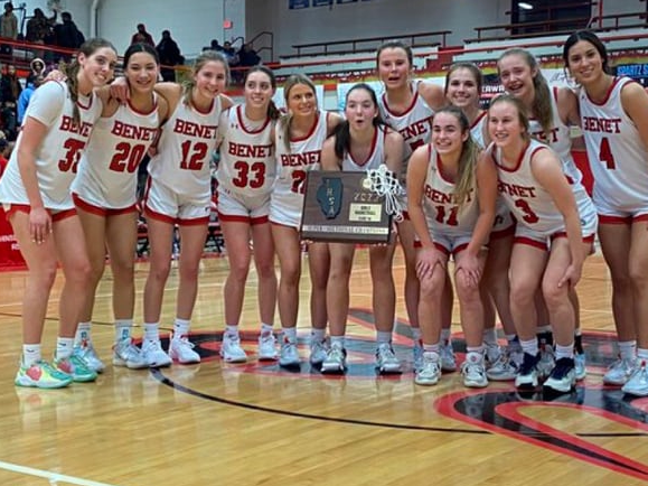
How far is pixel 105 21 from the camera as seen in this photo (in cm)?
2636

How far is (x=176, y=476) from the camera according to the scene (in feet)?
10.0

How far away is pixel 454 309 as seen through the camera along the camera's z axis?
7843 mm

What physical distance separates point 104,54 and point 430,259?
6.10ft

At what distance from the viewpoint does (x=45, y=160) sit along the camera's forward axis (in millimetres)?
4419

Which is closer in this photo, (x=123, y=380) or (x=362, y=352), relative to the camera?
(x=123, y=380)

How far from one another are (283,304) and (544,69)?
13375 millimetres

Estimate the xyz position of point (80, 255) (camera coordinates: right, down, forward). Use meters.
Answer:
(-1.19, 0.06, 4.53)

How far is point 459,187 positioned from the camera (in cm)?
450

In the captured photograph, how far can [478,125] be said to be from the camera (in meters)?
4.83

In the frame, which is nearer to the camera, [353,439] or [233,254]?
[353,439]

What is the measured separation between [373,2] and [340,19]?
1.00 m

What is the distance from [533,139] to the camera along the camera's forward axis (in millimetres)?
4416

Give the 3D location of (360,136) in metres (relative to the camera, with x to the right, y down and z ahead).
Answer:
(0.19, -0.56, 4.86)

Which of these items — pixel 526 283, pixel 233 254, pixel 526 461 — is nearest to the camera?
pixel 526 461

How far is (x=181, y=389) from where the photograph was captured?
14.7 feet

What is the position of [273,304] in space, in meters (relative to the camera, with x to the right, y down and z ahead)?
(-0.28, 0.34, 5.25)

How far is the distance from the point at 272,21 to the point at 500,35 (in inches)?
265

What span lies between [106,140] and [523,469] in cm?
273

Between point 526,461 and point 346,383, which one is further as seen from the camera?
point 346,383

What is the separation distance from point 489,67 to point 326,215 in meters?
13.7

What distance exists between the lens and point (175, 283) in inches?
388

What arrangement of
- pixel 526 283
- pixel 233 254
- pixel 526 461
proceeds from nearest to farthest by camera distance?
pixel 526 461 < pixel 526 283 < pixel 233 254
